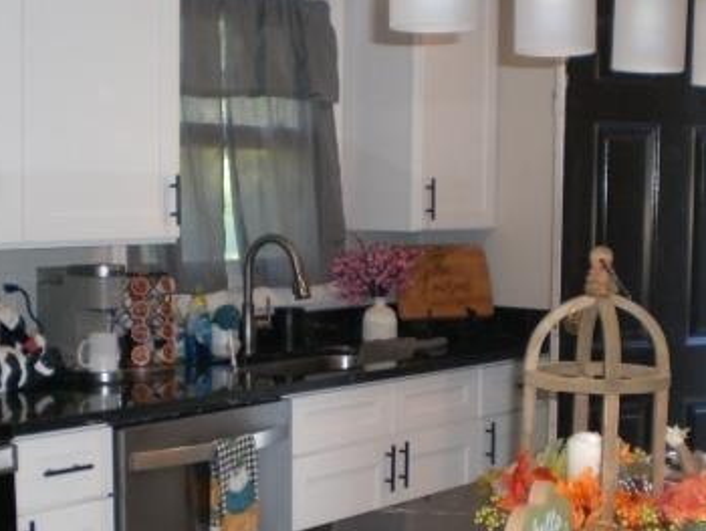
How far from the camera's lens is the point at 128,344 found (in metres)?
4.27

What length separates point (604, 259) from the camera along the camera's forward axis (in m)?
2.27

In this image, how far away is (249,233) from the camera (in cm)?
489

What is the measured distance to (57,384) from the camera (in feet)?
13.0

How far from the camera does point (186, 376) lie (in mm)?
4223

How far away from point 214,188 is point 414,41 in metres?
0.93

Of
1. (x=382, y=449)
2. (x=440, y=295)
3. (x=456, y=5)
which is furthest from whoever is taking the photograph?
(x=440, y=295)

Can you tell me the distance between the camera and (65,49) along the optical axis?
3849 millimetres

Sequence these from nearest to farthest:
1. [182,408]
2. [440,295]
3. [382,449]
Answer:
[182,408]
[382,449]
[440,295]

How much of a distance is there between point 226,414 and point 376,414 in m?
0.71

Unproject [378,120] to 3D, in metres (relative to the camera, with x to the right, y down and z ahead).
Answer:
(0.09, -0.53, 5.23)

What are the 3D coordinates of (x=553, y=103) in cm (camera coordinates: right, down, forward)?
(74, -60, 528)

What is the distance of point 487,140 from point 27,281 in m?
1.97

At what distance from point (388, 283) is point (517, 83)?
95cm

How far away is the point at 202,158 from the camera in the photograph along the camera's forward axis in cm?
473

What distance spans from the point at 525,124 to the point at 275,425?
185 centimetres

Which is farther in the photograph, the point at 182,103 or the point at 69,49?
the point at 182,103

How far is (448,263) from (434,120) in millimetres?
543

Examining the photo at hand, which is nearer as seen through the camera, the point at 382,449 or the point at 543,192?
the point at 382,449

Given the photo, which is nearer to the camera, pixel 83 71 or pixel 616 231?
pixel 83 71

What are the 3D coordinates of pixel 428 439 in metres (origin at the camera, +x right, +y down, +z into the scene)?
(0.25, 0.57, 4.70)

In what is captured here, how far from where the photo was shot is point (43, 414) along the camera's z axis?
11.4 ft

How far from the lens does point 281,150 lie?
16.5 ft
